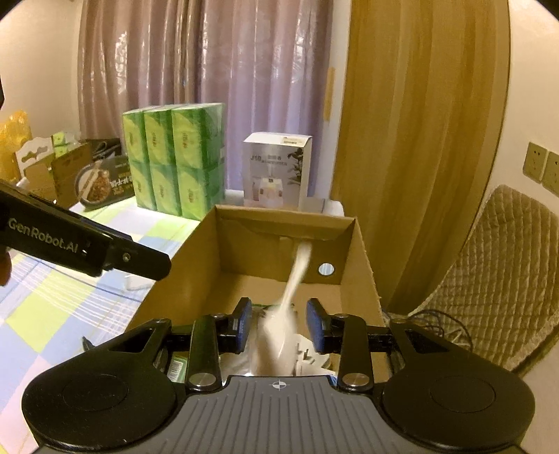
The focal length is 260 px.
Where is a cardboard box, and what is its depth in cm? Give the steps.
Location: (276, 161)
Edge pixels: (242, 168), (309, 173)
Size in pixels = sqrt((309 - 242)^2 + (173 - 168)^2) = 67 px
Real size ≈ 14.5 cm
Distance = focal length * real size / size in pixels = 260 * 14.5 / 67 = 56.3 cm
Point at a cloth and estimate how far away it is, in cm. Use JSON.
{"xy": [90, 309], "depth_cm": 33.9}
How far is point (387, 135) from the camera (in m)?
0.590
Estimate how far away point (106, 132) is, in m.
1.464
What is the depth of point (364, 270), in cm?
28.7
